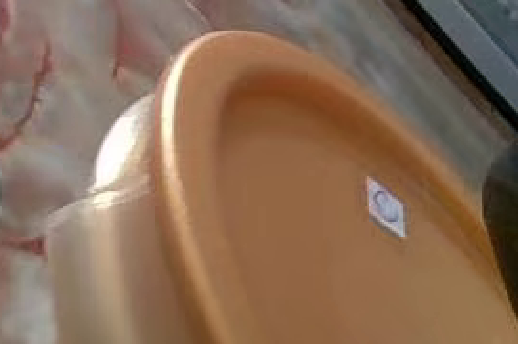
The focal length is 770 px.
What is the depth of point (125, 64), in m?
0.256
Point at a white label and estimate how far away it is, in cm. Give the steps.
Pixel: (387, 211)
Edges: (367, 190), (406, 229)
Apparent span = sqrt((406 - 367)^2 + (229 - 190)^2) = 55 px
Real span: about 1.3 cm
Depth = focal length * real span / apparent span = 770 * 1.3 / 55 = 18.2 cm
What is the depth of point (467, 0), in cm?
69.1
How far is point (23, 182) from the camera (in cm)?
18.4
